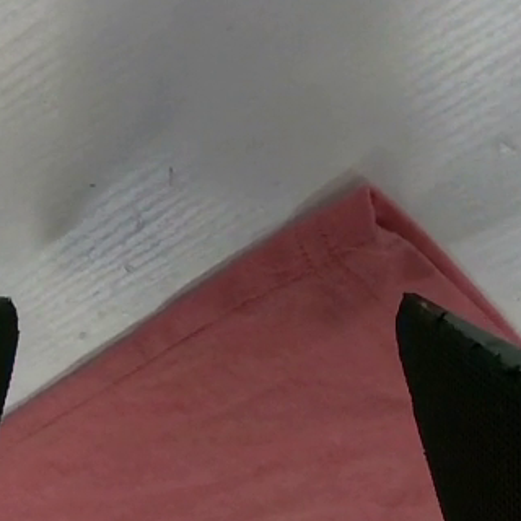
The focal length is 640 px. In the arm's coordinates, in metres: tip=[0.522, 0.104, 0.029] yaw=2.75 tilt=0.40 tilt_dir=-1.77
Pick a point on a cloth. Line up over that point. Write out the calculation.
Cloth: pixel (230, 456)
Where the gripper would land: (212, 266)
Gap right in the picture ≈ 0.005 m
Gap up in the picture ≈ -0.067 m
Picture right, in the arm's axes = (cos(yaw), sin(yaw)) = (cos(2.75), sin(2.75)) = (-0.924, 0.382)
Picture up, in the arm's axes = (-sin(yaw), cos(yaw)) = (-0.382, -0.924)
Move = gap right × picture right + gap up × picture up = 0.005 × (-0.924, 0.382) + (-0.067) × (-0.382, -0.924) = (0.021, 0.064) m
Goal = tip + move = (0.522, 0.104) + (0.021, 0.064) = (0.543, 0.168) m
Distance to move = √(0.021² + 0.064²) = 0.067 m
Lined up before the move (within 0.02 m)? 0.067 ≥ 0.02, so no
